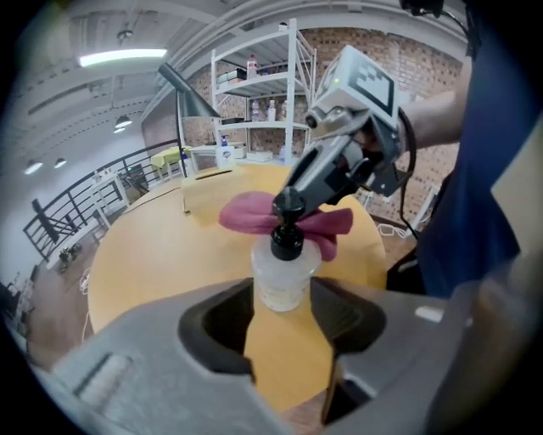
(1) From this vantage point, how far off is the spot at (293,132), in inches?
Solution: 56.0 in or so.
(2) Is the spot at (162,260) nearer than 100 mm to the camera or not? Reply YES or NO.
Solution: NO
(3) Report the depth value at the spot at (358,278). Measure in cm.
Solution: 21.0 cm, roughly.
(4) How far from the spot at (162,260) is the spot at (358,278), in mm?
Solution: I'd say 418 mm.
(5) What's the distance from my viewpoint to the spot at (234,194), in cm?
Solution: About 43.1 cm.
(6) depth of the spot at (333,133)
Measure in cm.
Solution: Somewhere near 10.7 cm.
